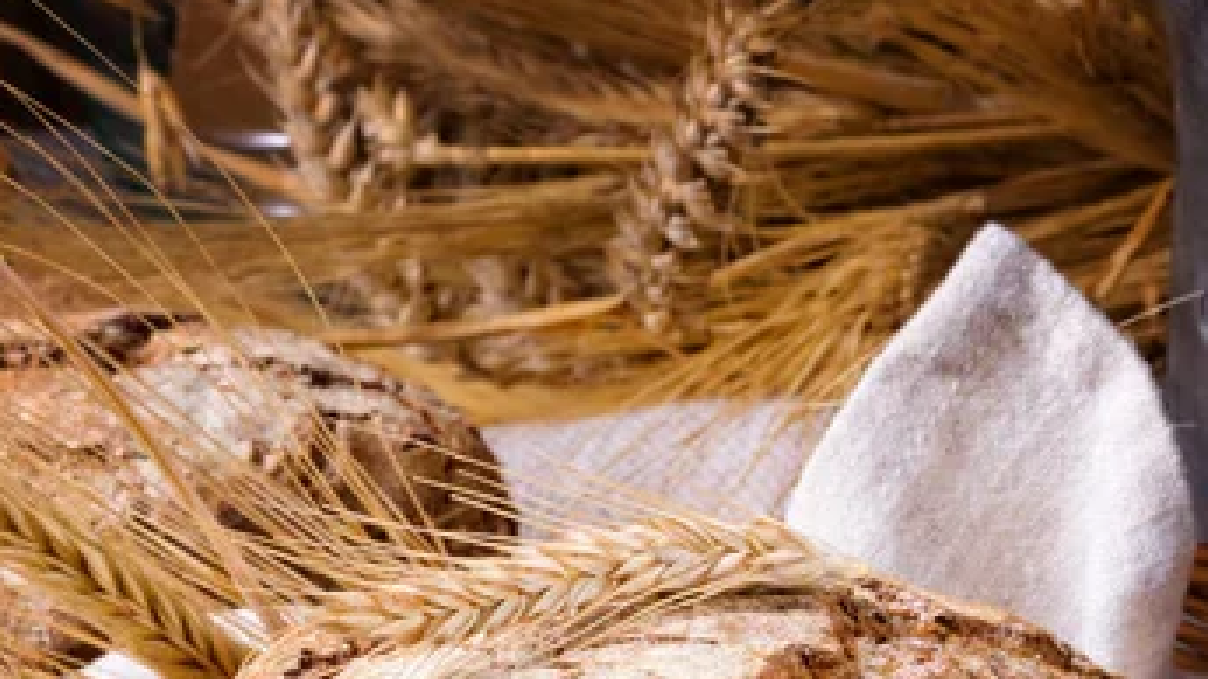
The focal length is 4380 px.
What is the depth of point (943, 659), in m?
0.686
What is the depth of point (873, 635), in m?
0.695
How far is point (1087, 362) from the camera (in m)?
0.825
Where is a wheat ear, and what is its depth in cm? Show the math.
Pixel: (582, 586)
Edges: (302, 628), (849, 565)
Size in pixels = sqrt((849 - 302)^2 + (628 - 565)^2) = 551 px
Real size: about 8.7 cm
Distance = focal length * real size / size in pixels = 4380 * 8.7 / 551 = 69.2 cm
